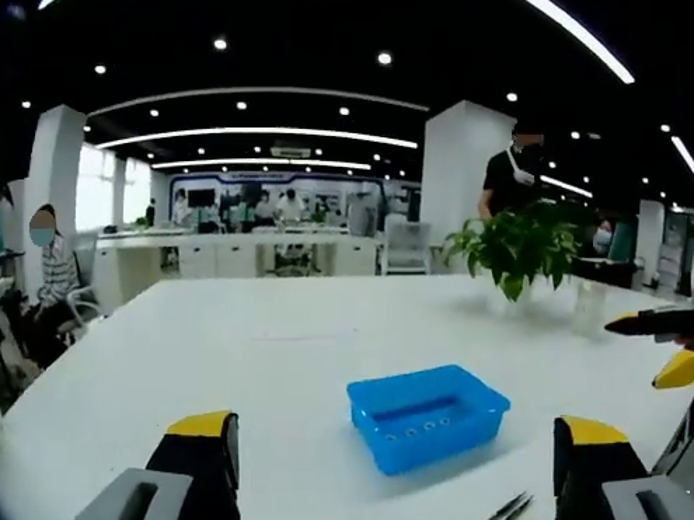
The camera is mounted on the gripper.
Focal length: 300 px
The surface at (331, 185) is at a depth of 18.3 ft.
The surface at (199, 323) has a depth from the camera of 2.1 ft.
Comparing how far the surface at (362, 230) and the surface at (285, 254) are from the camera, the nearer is the surface at (362, 230).
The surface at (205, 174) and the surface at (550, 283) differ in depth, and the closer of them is the surface at (550, 283).
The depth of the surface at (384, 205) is 18.5 ft.
